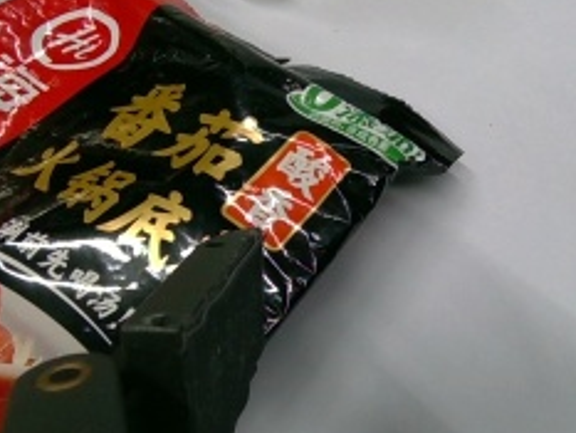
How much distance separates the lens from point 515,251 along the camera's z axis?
0.16 meters

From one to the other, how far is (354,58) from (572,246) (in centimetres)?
11.7

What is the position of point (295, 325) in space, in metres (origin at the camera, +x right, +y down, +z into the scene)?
(0.003, 0.030, 0.149)

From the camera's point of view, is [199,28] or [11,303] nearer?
[11,303]

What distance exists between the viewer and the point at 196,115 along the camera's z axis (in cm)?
15.1

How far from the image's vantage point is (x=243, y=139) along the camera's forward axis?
5.61 inches

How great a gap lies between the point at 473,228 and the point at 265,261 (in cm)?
7.6

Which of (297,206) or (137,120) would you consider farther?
(137,120)

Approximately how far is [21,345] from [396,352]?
87 millimetres

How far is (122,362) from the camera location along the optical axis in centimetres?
7.0

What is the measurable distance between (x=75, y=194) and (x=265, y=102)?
53 mm

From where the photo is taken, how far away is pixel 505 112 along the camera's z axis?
0.20m

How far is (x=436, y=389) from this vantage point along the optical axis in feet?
0.44

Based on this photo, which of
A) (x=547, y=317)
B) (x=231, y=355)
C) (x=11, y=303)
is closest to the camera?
(x=231, y=355)

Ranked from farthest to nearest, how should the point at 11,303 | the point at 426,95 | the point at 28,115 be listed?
1. the point at 426,95
2. the point at 28,115
3. the point at 11,303

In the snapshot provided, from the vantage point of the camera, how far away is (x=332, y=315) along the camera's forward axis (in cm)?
15.0

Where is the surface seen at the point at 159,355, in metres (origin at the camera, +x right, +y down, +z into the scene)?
(-0.015, 0.017, 0.068)

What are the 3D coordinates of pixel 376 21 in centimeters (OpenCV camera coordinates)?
(4.1, -8.9, 24.2)

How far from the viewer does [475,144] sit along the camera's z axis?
0.19m

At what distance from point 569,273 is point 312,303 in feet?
0.26

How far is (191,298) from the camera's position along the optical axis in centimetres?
7.4

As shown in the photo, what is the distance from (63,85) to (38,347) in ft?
0.29
